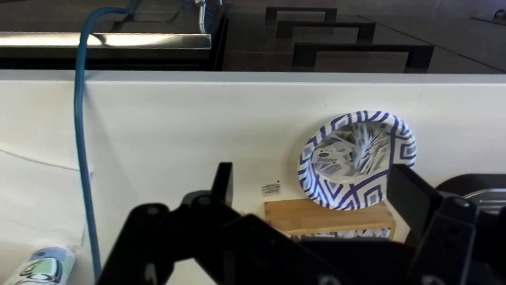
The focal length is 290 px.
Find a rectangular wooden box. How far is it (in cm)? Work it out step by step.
Pixel: (297, 217)
Edge pixels: (265, 216), (394, 220)
Size in the image = sqrt((394 - 265)^2 + (220 - 216)^2) = 129 px
True size ≈ 17.5 cm
Depth = focal length * true size / size in the image = 290 * 17.5 / 129 = 39.3 cm
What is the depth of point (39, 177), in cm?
39.3
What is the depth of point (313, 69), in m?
0.445
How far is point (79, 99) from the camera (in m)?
0.325
